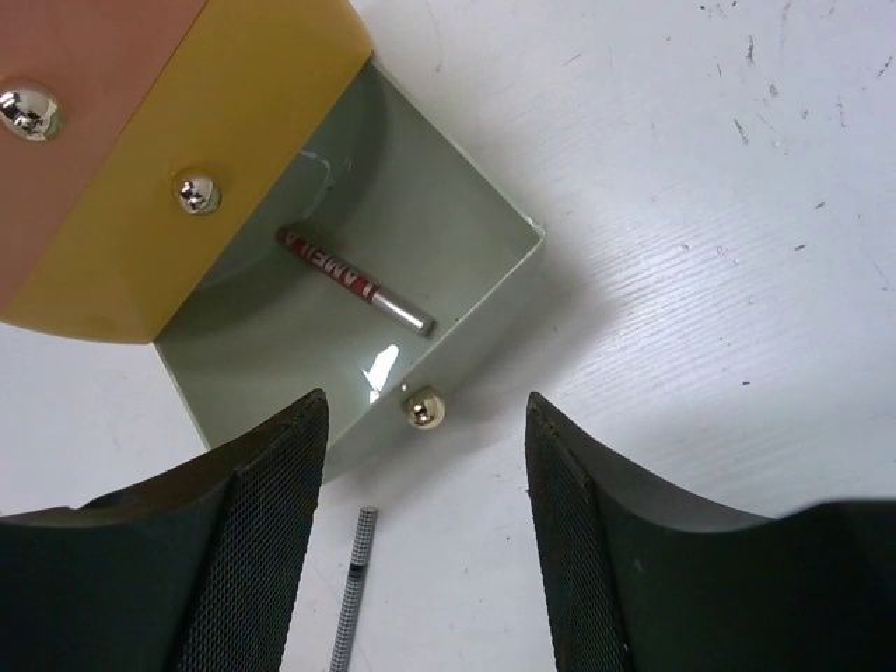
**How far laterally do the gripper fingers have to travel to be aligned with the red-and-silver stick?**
Around 5.3 centimetres left.

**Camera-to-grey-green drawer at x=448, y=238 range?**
Looks like 32.3 centimetres.

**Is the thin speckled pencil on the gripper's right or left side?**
Left, no doubt.

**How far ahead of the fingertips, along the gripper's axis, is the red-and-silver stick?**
It's 16.9 centimetres.

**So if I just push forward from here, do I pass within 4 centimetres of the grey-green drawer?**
nope

